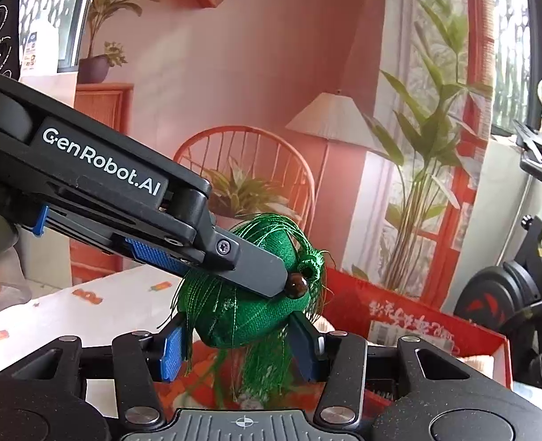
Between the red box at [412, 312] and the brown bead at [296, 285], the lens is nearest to the brown bead.
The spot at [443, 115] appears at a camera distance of 833 mm.
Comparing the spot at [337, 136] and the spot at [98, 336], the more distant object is the spot at [337, 136].
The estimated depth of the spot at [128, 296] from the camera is 546 mm.
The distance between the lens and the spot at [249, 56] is 811 mm.
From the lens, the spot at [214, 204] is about 919 mm away.
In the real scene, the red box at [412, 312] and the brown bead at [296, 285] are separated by 366 mm, point to point.
